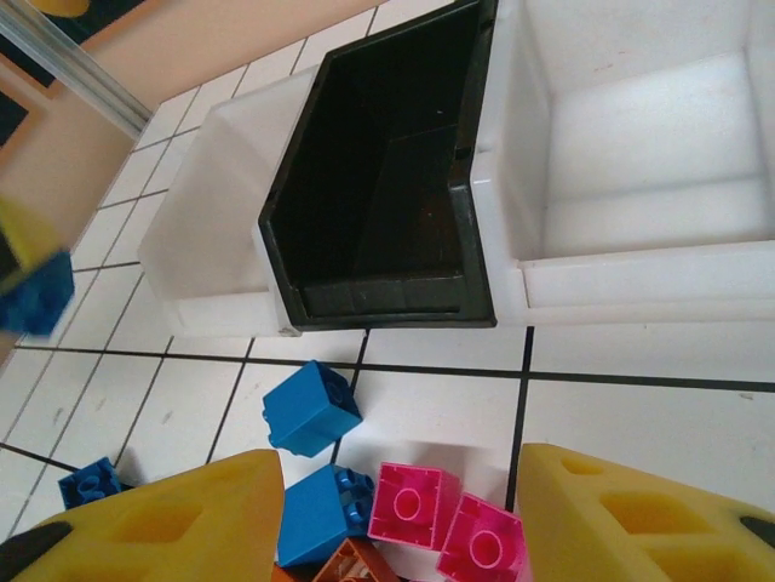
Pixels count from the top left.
Prompt: Swinging the camera left or right: which one points it more away from the white plastic bin seen at (211, 281)?
Response: right

Prompt: Should someone push the blue brick seen at (310, 411) leftward, as the camera sees it, to bring it within the gripper's reach?
Response: no

Prompt: To blur out the white plastic bin seen at (211, 281) for privacy, which half of the image can stay sharp, left or right?
Response: right

Prompt: Swiping the blue brick seen at (310, 411) away from the gripper: right or left, from the camera's view?
Response: left

Prompt: If the items were listed from top to bottom as they appear in the image, would the blue brick seen at (310, 411) come before the pink brick seen at (415, 502)?
Response: yes

